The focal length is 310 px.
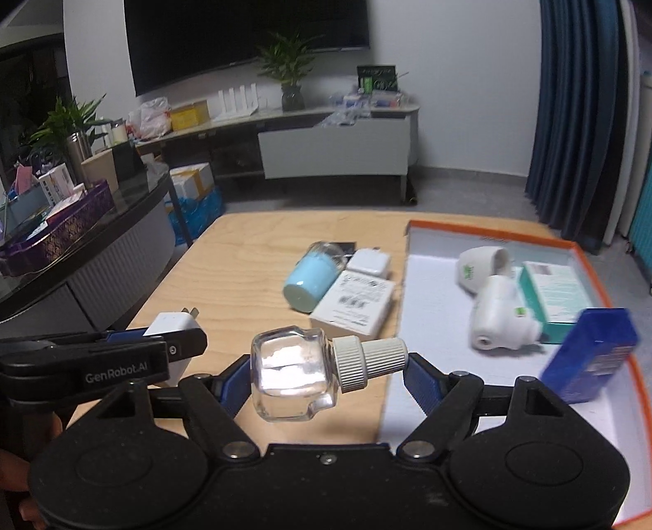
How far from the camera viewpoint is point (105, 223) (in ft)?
1.512

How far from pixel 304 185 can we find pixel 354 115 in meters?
0.589

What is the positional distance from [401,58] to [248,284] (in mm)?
1486

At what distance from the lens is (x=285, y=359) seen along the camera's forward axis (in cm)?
11.9

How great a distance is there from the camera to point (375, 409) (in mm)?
219

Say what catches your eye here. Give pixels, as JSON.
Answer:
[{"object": "glass bottle", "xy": [291, 375]}]

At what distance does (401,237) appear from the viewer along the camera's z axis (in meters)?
0.425

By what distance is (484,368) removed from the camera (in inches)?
9.08

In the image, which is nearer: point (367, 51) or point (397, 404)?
point (397, 404)

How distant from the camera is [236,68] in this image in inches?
54.29

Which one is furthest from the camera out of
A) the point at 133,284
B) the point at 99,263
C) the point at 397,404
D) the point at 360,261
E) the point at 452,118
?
the point at 452,118

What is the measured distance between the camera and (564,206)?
3.451 feet

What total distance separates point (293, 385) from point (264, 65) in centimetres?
149.7

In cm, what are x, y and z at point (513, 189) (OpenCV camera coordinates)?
(107.5, -45.2, 151.0)

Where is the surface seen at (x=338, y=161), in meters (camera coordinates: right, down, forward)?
(0.048, -0.421, 1.201)

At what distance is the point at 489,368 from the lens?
9.06 inches

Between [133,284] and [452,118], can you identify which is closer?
[133,284]

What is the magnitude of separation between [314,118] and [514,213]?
102.2 centimetres
